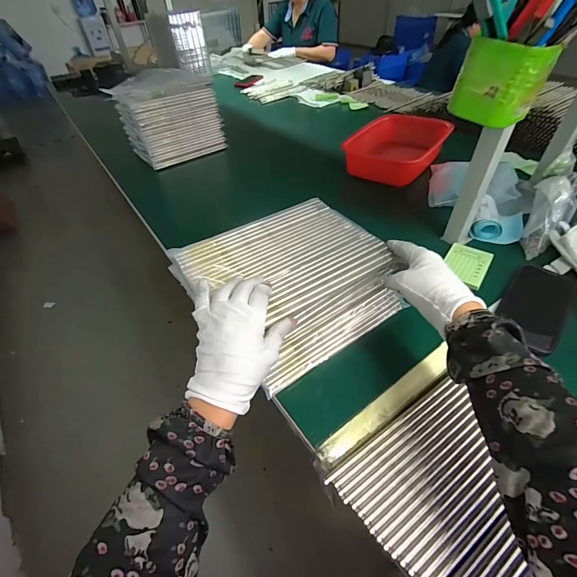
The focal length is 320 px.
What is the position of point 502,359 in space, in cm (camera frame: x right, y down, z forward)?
(16.6, 5.5, 25.0)

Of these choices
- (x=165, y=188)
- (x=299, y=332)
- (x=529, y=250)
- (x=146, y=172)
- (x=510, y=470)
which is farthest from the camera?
(x=146, y=172)

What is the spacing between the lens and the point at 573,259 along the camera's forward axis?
53.7cm

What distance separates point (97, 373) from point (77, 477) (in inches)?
20.46

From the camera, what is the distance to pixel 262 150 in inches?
43.99

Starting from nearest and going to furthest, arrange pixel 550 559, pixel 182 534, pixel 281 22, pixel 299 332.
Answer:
pixel 550 559 < pixel 182 534 < pixel 299 332 < pixel 281 22

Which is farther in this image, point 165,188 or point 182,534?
point 165,188

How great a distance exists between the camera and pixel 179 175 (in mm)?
1040

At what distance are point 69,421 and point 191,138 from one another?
1467 mm

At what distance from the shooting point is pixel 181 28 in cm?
157.1

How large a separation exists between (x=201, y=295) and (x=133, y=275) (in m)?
1.763

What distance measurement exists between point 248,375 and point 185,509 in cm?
11.8

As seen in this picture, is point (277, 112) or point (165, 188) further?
point (277, 112)

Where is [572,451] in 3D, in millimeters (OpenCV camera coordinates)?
(176, 101, 199)

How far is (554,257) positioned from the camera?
0.563 metres

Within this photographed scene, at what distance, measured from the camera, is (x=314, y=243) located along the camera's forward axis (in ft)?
1.484

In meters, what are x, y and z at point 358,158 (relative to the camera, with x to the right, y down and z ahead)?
(0.179, -0.334, 0.823)

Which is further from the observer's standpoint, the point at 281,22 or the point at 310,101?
the point at 281,22

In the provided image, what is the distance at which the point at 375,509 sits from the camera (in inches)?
12.32

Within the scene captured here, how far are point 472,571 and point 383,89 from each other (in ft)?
5.230

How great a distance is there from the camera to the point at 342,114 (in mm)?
1307

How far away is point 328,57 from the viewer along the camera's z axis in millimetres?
2162

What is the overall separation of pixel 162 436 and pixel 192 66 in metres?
1.940
